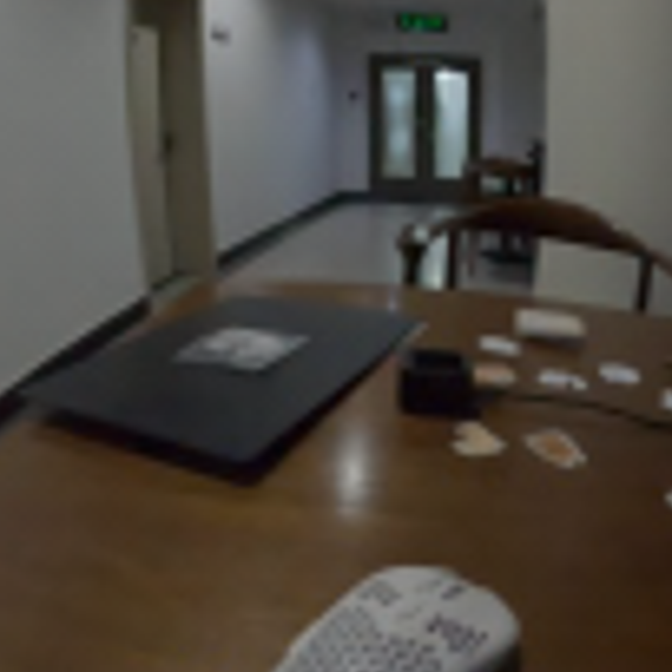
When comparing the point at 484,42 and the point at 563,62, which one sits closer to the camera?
the point at 563,62

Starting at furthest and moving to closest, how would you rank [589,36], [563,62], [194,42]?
1. [194,42]
2. [563,62]
3. [589,36]

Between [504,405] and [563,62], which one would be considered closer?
[504,405]

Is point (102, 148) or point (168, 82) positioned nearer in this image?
point (102, 148)

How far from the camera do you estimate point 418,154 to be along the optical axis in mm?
6837

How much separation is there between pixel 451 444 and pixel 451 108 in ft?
22.776

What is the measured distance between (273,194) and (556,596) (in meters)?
5.106

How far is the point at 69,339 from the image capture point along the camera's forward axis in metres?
2.437

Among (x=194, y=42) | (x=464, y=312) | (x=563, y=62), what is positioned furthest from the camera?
(x=194, y=42)

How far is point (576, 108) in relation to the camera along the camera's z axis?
153.0 cm

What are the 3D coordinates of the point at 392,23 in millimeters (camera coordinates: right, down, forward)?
(652, -3937, 6282)

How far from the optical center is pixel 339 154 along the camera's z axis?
7.023 m

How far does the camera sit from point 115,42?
2468mm

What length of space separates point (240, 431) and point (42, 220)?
2242 millimetres

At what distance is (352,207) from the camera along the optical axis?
7.126 m

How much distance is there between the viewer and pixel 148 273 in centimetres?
358.8

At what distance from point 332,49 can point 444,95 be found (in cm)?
142.1

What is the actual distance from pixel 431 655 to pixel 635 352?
1.555 feet

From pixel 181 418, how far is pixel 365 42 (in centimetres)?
715.9

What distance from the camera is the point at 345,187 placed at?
717.3 centimetres

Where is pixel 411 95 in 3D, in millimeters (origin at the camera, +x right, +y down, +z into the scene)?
(890, -3008, 6594)

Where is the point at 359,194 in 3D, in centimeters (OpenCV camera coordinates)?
(28.3, -181.7, 716.1)

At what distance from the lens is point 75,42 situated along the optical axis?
7.102ft
